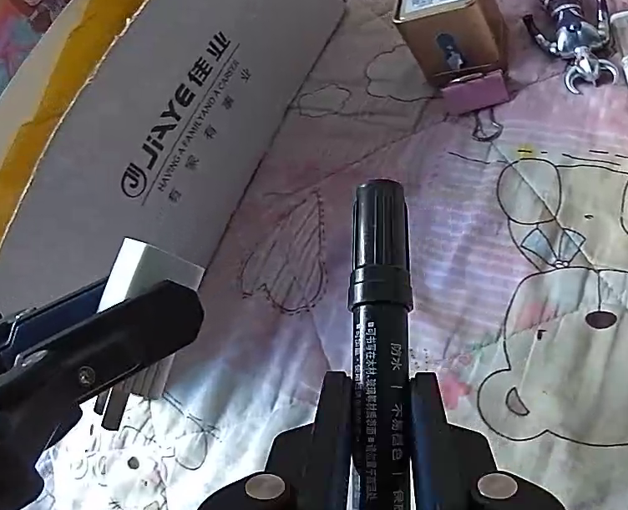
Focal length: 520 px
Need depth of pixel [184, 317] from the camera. 138 mm
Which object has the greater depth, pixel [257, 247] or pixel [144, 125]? Pixel [257, 247]
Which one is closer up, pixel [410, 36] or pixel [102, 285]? Pixel [102, 285]
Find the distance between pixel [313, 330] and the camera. 241 mm
